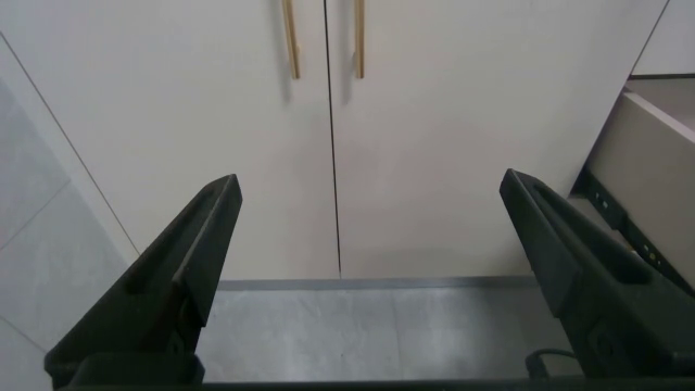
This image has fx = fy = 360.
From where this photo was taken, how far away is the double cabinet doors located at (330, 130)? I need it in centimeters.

approx. 48.7 centimeters

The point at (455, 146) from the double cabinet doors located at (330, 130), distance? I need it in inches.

approx. 7.1 inches

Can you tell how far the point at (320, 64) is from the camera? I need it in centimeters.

approx. 42.8 centimeters

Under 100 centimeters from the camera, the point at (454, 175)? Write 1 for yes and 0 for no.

1

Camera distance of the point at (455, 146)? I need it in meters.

approx. 0.506 meters

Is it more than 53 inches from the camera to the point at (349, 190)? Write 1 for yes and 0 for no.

0

